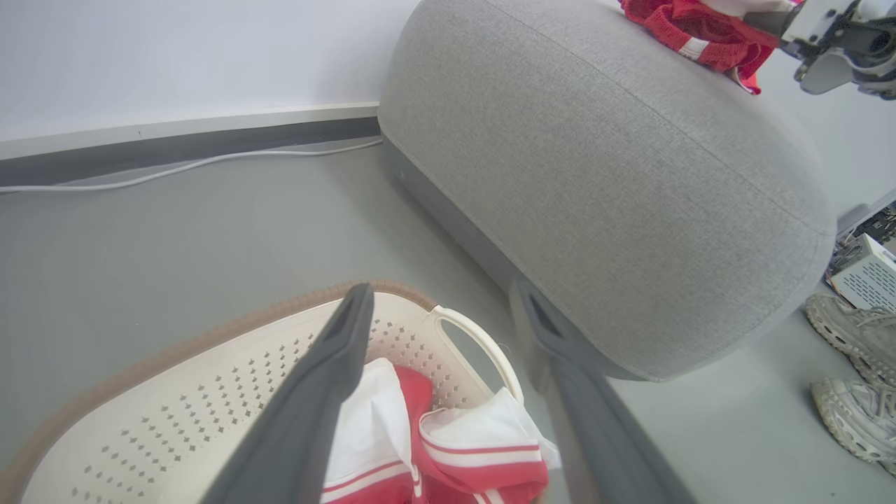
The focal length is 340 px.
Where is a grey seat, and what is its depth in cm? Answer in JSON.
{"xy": [614, 176], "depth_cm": 32.6}
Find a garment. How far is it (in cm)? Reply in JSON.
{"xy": [415, 456], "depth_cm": 25.7}
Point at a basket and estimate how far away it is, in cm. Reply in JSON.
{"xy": [138, 443], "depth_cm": 22.7}
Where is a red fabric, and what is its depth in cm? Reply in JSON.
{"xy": [680, 19], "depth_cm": 37.9}
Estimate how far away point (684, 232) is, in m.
0.303
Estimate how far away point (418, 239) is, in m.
0.571
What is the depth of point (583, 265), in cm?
37.2
